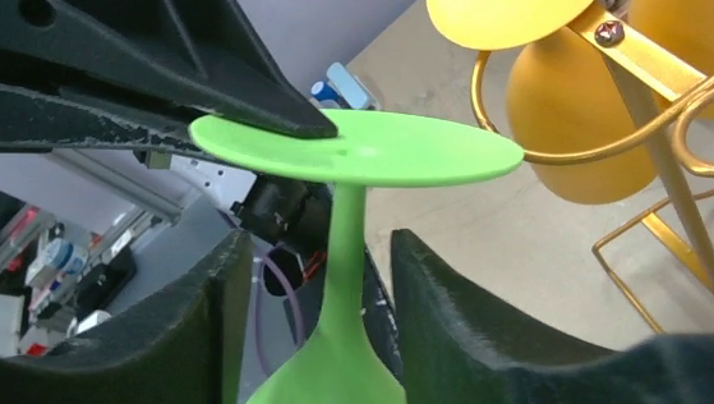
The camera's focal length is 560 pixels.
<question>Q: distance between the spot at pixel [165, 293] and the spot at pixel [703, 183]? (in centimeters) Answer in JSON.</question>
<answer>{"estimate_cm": 49.8}</answer>
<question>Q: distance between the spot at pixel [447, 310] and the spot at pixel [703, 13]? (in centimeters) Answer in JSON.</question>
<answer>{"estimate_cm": 24.3}</answer>
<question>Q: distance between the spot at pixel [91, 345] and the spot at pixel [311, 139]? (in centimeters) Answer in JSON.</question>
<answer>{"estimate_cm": 7.6}</answer>
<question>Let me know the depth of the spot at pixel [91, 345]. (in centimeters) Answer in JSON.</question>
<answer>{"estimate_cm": 7.2}</answer>
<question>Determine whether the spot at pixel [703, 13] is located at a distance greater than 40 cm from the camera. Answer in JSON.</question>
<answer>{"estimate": false}</answer>
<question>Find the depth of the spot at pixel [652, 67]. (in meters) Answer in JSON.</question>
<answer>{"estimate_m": 0.179}</answer>
